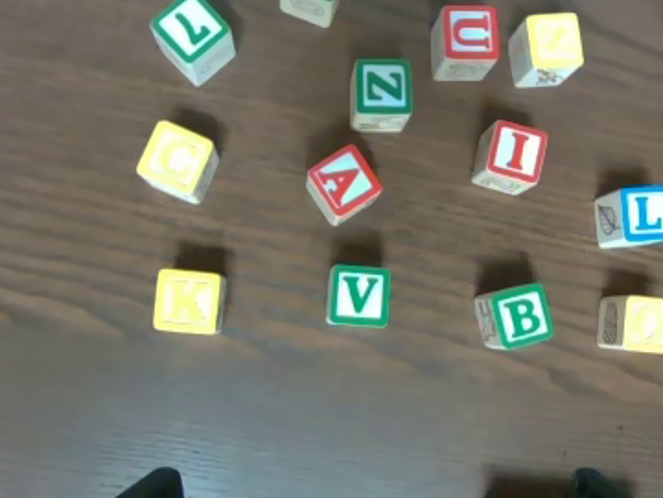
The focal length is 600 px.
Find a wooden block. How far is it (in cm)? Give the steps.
Position in the image: (514, 144)
Opposite edges: (477, 150), (541, 166)
Size in the image = sqrt((541 - 477)^2 + (166 - 150)^2) = 66 px
Real size ≈ 3.6 cm
Depth = focal length * real size / size in the image = 600 * 3.6 / 66 = 32.7 cm
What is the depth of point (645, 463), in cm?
35.6
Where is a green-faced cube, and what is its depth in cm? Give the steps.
Position in the image: (383, 78)
Opposite edges: (381, 59), (381, 131)
Size in the image = 131 - 59 = 72 px
Real size ≈ 3.7 cm
Depth = focal length * real size / size in the image = 600 * 3.7 / 72 = 30.8 cm
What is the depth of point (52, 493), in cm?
31.2
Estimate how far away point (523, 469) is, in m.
0.346
